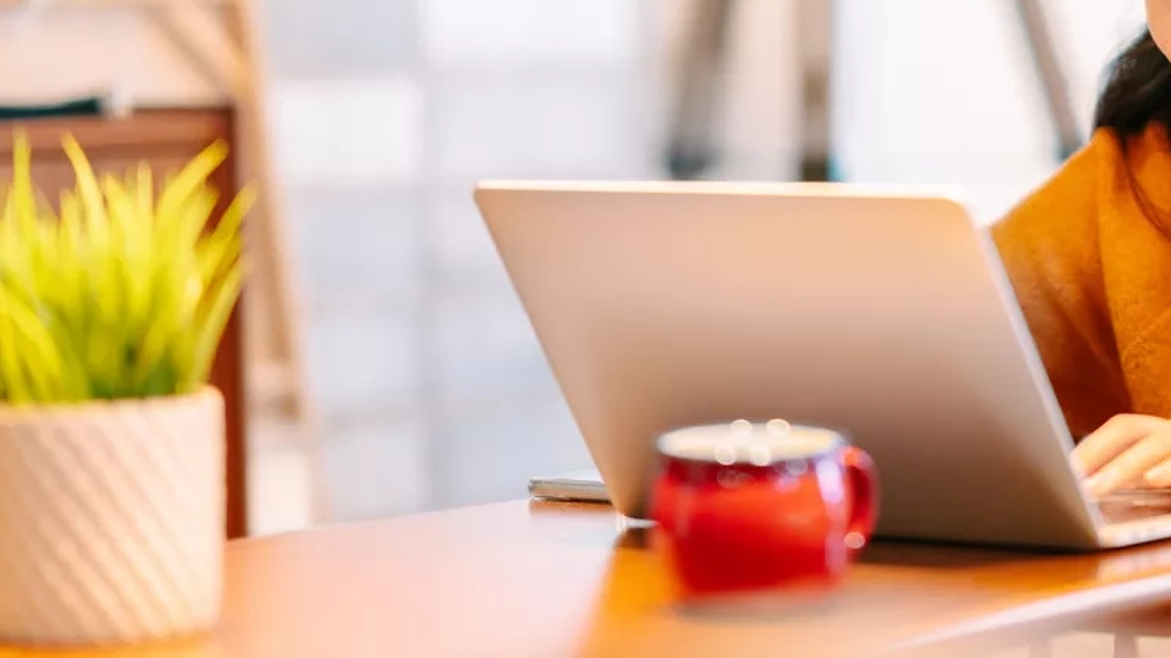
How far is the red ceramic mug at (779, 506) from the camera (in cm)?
174.7
